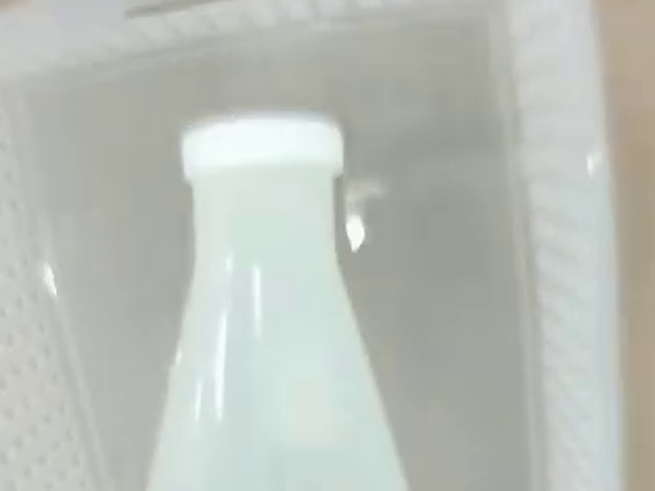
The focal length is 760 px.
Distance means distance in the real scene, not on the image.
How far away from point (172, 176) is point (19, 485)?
0.415 feet

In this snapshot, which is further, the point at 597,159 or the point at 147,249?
the point at 147,249

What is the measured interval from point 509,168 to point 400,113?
44mm

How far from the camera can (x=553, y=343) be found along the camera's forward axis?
263 millimetres

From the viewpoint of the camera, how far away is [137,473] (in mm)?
301

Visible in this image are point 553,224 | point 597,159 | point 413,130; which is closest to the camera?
point 597,159

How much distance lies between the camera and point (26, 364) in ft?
0.87

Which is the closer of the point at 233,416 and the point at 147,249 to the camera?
the point at 233,416

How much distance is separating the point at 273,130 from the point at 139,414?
0.464 feet

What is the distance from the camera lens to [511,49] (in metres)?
0.27

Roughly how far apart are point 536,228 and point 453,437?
88 millimetres

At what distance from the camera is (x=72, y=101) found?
28.0 cm

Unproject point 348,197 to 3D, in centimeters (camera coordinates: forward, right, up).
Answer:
(27.8, 0.8, 1.8)

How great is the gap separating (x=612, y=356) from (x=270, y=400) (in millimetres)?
101

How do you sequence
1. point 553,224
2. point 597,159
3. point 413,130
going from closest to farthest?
point 597,159 < point 553,224 < point 413,130

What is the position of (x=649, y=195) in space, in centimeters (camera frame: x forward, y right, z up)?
(27.0, 12.1, 2.2)

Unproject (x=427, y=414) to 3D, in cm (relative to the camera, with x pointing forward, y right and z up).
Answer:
(28.8, 3.9, -6.5)

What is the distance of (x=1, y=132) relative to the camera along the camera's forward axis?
269 millimetres

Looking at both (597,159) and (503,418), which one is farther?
(503,418)

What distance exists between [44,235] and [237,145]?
0.11m

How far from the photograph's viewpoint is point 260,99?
0.902 feet

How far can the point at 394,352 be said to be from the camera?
0.28 meters

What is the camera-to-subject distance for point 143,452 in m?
0.30
